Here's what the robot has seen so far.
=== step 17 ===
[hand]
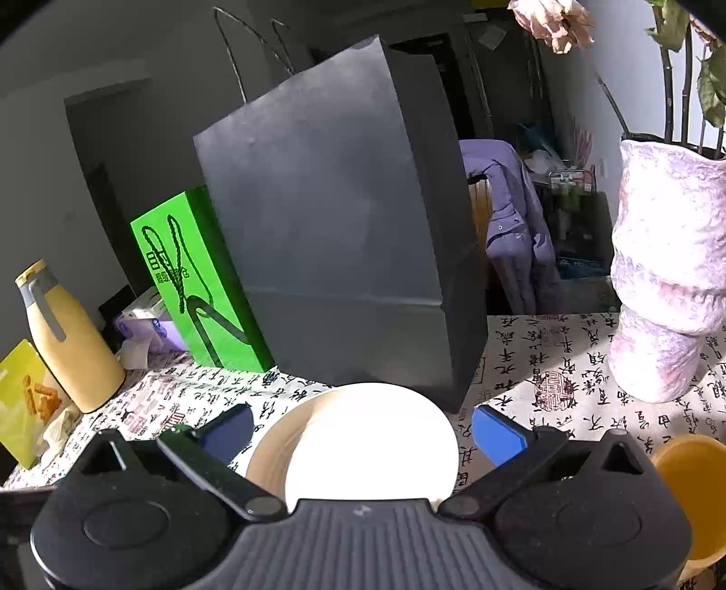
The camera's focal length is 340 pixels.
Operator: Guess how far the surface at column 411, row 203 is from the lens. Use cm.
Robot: 22.0
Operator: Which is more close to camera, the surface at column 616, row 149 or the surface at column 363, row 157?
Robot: surface at column 363, row 157
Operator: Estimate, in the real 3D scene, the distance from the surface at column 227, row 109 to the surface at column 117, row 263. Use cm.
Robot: 162.3
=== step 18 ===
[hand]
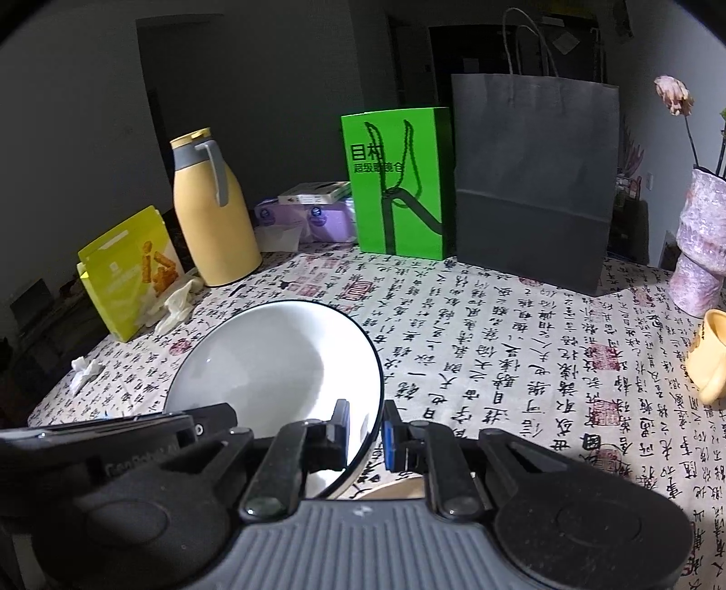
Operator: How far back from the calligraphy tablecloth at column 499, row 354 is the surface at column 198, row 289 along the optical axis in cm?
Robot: 24.4
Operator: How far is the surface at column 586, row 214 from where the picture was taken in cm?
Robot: 39.0
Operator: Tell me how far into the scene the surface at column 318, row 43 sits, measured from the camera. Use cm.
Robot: 206.9
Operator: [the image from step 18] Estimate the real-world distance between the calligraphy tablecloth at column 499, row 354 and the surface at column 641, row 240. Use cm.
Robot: 171.2
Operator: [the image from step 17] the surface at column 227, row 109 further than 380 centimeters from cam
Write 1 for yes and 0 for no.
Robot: 0
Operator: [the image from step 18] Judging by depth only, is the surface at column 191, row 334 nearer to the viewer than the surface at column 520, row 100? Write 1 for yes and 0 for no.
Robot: 0
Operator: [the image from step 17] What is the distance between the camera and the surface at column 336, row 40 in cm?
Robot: 286.5
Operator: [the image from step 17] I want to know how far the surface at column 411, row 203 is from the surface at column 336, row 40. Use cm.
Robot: 422.2
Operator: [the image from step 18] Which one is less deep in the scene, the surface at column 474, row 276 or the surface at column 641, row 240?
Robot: surface at column 474, row 276
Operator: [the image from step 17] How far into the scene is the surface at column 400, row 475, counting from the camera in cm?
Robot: 28.2
